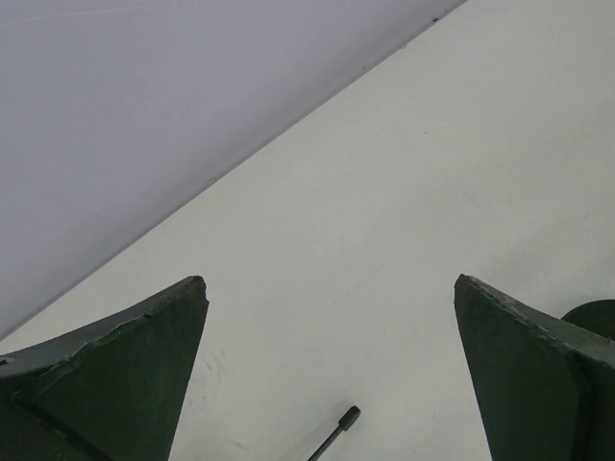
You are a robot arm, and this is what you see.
What is the distance between the camera and the point at (294, 432) (cm)?
38.0 cm

distance from camera to the point at (480, 255) (cm)?
39.3 cm

Is the point at (54, 300) out past 100 cm from the camera? Reply YES or NO.
NO

What's the range from the camera to the point at (195, 303) (cm)?
13.8 cm

Which of the point at (471, 263) and the point at (298, 53) is at the greater distance from the camera?
the point at (298, 53)

The point at (518, 106) is how far from the camera (cm)?
46.0 cm

How far would I have to move to get from the point at (518, 106) to the point at (54, 300) in a straight line (cm)?
65.8 cm

